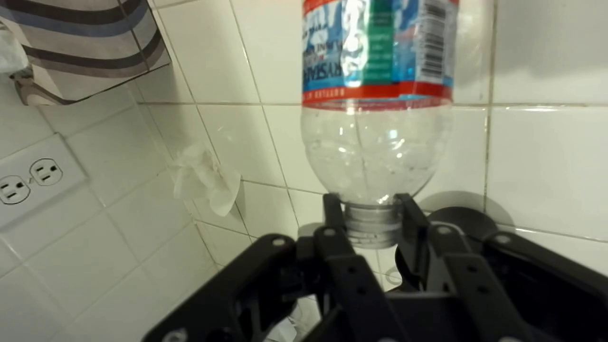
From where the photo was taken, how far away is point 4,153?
399mm

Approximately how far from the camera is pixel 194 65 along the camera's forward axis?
398mm

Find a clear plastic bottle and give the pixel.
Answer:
(375,137)

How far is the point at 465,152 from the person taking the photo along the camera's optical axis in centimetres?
28.0

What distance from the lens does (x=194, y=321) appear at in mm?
85

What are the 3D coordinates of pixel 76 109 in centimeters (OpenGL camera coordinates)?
(-30.0, 8.4, -45.5)

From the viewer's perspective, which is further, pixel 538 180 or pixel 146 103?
pixel 146 103

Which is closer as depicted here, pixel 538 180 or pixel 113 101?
pixel 538 180

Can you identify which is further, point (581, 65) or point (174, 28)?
point (174, 28)

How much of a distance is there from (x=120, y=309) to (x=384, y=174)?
0.550 meters

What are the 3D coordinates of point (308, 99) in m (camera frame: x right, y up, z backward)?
(0.001, 0.028, -0.133)

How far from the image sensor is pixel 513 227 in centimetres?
29.4

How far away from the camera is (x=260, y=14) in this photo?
312 millimetres

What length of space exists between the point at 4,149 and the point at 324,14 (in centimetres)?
44.9

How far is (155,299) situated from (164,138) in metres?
0.272

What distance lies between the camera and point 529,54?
222mm

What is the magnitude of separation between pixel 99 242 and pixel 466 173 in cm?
48.5

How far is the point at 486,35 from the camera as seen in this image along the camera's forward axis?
22.9cm
